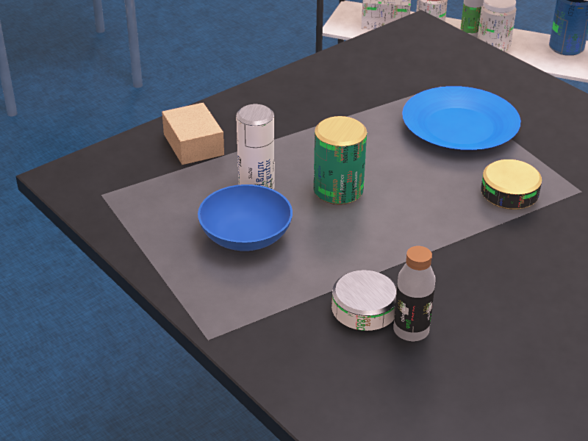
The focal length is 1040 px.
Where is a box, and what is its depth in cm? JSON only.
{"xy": [192, 133], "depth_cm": 158.9}
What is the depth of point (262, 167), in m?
1.498
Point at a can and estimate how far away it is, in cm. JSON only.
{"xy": [511, 184], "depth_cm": 150.7}
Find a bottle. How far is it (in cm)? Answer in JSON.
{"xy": [414, 295], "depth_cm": 125.8}
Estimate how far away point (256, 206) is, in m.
1.495
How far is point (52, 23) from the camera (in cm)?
345.5
